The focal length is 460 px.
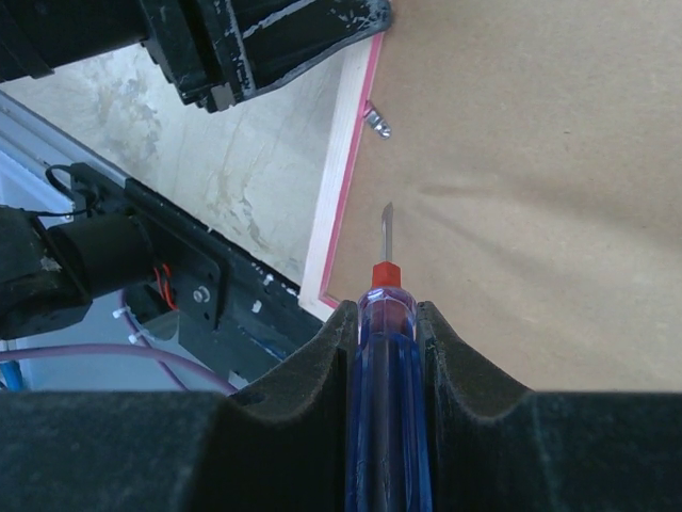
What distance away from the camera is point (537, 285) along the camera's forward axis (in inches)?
8.43

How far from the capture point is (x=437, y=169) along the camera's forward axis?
0.229 meters

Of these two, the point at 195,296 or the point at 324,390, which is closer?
the point at 324,390

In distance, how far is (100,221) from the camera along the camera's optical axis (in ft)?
1.261

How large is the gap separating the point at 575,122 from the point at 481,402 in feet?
0.517

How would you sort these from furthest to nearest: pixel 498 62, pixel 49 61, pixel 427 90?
pixel 427 90 > pixel 498 62 > pixel 49 61

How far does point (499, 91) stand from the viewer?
0.198 metres

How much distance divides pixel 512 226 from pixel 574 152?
44 millimetres

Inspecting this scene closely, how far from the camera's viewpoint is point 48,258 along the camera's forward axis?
332 millimetres

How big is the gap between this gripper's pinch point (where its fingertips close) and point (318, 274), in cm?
15.6

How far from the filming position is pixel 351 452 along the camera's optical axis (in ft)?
0.334

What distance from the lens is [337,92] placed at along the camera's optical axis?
0.849 feet

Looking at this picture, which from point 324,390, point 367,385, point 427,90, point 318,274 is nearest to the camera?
point 324,390

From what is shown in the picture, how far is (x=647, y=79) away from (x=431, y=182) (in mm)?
103

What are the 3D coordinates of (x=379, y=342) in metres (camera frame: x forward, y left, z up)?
(0.126, -0.011, -0.024)

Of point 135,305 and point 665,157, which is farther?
point 135,305

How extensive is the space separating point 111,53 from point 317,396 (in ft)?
1.280

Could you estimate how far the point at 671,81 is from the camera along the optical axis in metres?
0.158

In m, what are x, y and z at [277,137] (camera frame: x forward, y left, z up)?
(0.299, 0.039, 0.075)

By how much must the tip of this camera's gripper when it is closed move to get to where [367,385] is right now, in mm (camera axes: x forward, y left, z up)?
(-35, 9, -14)

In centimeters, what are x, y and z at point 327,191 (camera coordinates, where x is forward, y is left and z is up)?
(27.5, 0.7, 3.8)

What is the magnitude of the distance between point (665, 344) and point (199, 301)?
1.072 ft

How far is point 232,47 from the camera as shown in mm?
165

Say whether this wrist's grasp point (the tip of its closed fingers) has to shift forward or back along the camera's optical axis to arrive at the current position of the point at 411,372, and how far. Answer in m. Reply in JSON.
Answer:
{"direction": "back", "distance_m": 0.030}

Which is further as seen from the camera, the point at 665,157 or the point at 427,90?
the point at 427,90

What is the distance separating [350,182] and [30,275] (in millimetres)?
215

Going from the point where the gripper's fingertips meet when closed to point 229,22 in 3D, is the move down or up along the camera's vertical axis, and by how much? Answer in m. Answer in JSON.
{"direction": "up", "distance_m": 0.095}
